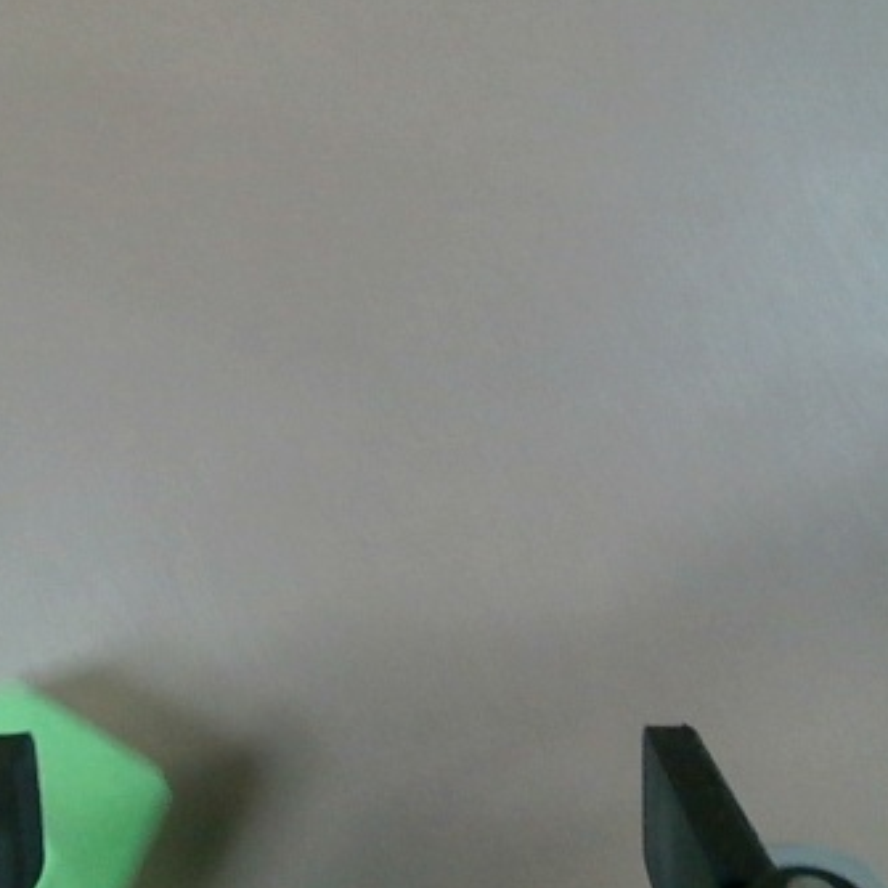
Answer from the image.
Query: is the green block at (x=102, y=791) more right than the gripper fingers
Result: No.
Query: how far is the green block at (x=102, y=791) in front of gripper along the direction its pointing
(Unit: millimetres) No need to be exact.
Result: 110 mm.
